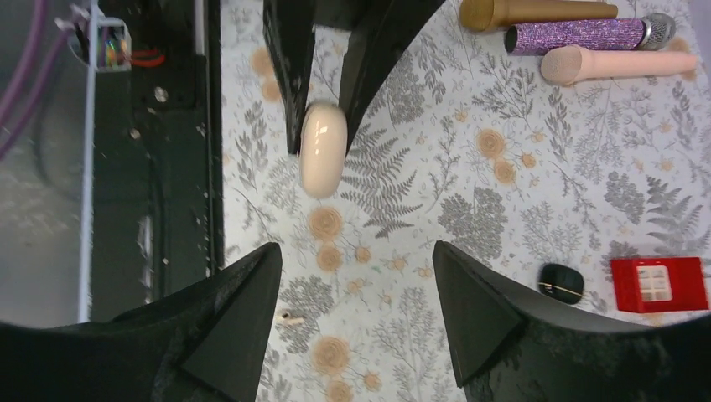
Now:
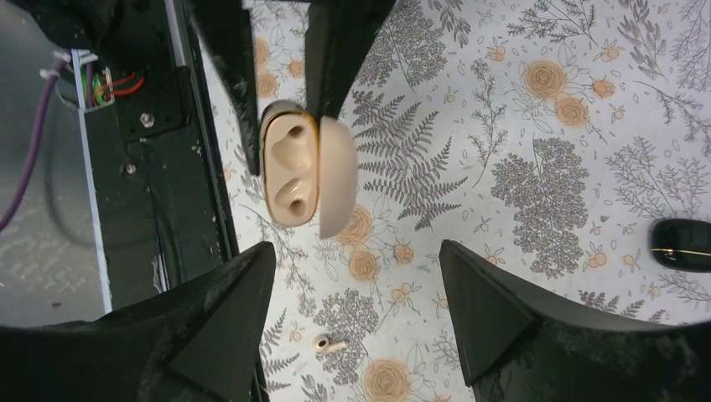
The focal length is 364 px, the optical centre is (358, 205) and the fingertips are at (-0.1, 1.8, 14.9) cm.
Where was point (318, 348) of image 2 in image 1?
[281, 319]
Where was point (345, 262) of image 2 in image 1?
[314, 253]
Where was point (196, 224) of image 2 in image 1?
[188, 196]
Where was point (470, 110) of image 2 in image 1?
[434, 154]
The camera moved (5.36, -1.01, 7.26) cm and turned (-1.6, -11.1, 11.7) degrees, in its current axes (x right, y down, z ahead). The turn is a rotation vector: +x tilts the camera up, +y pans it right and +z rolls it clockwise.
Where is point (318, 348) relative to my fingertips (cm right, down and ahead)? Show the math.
In image 1: (281, 319)
Lens distortion: small
Without the rotation = (281, 319) rotated by (1.6, 11.1, -11.7) degrees = (375, 312)
Parallax in x = 375 - 318 = 57 px
Pixels from centre = 375 - 358 = 17 px
Depth = (focal length × move right - pixels from centre × move ahead) / parallax = (364 × 5.36 - 17 × 7.26) / 57 = (1951.04 - 123.42) / 57 = 1827.62 / 57 = 32.1 cm
Right of the camera = (x - centre x) × depth / focal length = (318 - 358) × 32.1 / 364 = -3.5 cm
Down from the camera = (y - centre y) × depth / focal length = (348 - 205) × 32.1 / 364 = 12.6 cm
From the fingertips = (right, down, depth) - fingertips = (-3.5, 12.6, 32.1) - (-0.1, 1.8, 14.9) = (-3.4, 10.8, 17.2) cm
Between the fingers? no
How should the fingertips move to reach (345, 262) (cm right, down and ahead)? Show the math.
In image 1: (314, 253)
Lens distortion: small
Without the rotation = (314, 253) rotated by (1.6, 11.1, -11.7) degrees = (394, 243)
Parallax in x = 394 - 345 = 49 px
Pixels from centre = 394 - 358 = 36 px
Depth = (focal length × move right - pixels from centre × move ahead) / parallax = (364 × 5.36 - 36 × 7.26) / 49 = (1951.04 - 261.36) / 49 = 1689.68 / 49 = 34.5 cm
Right of the camera = (x - centre x) × depth / focal length = (345 - 358) × 34.5 / 364 = -1.2 cm
Down from the camera = (y - centre y) × depth / focal length = (262 - 205) × 34.5 / 364 = 5.4 cm
From the fingertips = (right, down, depth) - fingertips = (-1.2, 5.4, 34.5) - (-0.1, 1.8, 14.9) = (-1.1, 3.6, 19.6) cm
Between the fingers? no
